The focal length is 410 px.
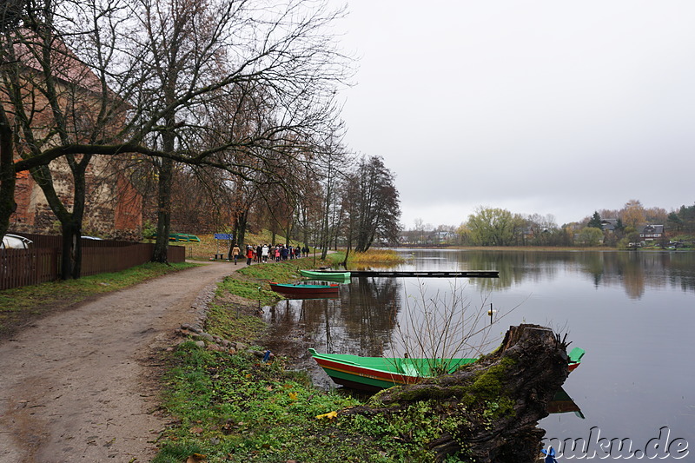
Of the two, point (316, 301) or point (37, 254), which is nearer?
point (37, 254)

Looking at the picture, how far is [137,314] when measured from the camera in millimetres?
10203

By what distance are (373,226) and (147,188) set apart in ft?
123

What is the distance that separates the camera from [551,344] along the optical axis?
4473 millimetres

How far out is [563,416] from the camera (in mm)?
8305

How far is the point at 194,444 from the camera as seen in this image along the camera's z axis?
3840 millimetres

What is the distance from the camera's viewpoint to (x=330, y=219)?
44.4 meters

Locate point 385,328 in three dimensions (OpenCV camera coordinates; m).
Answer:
(1.37, 3.52, 14.88)

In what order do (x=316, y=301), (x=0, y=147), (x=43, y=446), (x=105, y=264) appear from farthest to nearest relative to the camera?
(x=316, y=301) > (x=105, y=264) > (x=0, y=147) > (x=43, y=446)

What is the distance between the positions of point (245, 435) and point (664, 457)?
730 cm

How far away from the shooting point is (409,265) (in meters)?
47.1

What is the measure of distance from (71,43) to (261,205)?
5.00 metres

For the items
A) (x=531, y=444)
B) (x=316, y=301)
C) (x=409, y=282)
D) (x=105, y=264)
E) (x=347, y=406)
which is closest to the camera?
(x=531, y=444)

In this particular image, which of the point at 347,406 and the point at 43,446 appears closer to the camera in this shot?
the point at 43,446

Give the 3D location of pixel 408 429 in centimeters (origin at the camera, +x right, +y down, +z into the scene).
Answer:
(64, 209, 432)

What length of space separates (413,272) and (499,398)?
31959 millimetres

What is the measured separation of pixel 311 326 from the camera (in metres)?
14.8

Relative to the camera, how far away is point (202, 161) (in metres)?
8.46

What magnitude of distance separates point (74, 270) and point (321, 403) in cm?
1272

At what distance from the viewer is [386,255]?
4922 cm

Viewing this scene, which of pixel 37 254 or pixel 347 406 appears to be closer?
pixel 347 406

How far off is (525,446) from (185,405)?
3913 mm

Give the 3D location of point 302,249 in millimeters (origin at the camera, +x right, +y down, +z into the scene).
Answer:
(-5338, 2177, 49000)
